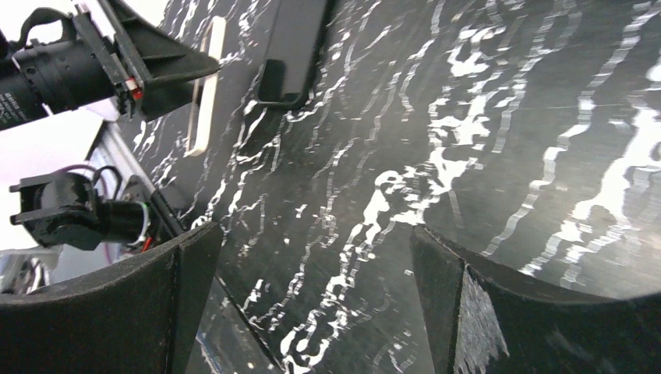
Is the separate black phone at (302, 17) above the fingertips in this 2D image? Yes.
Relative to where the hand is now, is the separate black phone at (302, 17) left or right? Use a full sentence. With respect to the fingers, the separate black phone at (302, 17) is located on the left.
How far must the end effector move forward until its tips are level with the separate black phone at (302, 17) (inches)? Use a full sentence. Along where the gripper points, the separation between its tips and the separate black phone at (302, 17) is 12.0 inches.
